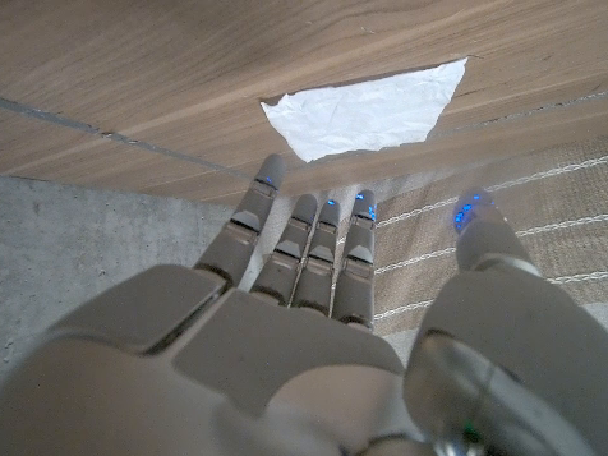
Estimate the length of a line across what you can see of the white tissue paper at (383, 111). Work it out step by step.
True span ≈ 19.7 cm
Opposite edges: (280, 132), (450, 98)
Apparent span = √((450 − 280)² + (132 − 98)²) = 173 px
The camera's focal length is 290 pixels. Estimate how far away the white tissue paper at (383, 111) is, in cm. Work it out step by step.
Depth = focal length × true span / apparent span = 290 × 19.7 / 173 = 33.0 cm
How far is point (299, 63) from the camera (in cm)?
23.0
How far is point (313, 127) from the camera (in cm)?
34.0
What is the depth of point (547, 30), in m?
0.229
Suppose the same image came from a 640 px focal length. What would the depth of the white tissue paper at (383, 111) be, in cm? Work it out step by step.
Depth = focal length × true span / apparent span = 640 × 19.7 / 173 = 72.9 cm
